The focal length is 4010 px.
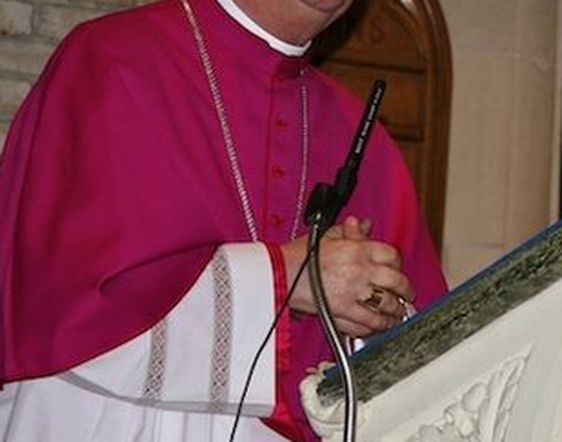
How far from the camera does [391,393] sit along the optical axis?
5.15 m

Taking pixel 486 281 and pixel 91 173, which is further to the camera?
pixel 91 173

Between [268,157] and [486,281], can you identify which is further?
[268,157]

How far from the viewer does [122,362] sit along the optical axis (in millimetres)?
6466

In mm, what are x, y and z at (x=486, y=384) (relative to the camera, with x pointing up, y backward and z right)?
(-204, -5002, 256)

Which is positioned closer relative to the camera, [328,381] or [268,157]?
[328,381]

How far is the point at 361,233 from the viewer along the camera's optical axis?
6.49m

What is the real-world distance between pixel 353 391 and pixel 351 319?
4.31ft

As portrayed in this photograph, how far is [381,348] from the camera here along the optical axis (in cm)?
513

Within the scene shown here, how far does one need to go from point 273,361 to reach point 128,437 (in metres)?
0.47

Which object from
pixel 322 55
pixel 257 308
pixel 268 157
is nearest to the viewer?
pixel 257 308

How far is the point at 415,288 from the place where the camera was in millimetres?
7678

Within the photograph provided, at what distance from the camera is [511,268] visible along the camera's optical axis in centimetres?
489

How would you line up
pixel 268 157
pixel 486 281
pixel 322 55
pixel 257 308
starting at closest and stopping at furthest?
pixel 486 281, pixel 257 308, pixel 268 157, pixel 322 55

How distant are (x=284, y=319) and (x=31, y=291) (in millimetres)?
491

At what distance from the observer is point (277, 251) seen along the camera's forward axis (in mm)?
6520

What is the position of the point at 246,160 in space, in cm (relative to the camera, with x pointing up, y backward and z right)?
(11, -754, -6)

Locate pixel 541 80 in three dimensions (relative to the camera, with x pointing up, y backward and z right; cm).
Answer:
(46, -1308, 85)

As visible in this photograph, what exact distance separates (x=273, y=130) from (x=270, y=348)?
54.4 inches

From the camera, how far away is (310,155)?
25.5 feet

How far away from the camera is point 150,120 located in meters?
7.29

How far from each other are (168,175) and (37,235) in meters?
0.37

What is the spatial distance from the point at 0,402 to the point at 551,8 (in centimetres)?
647
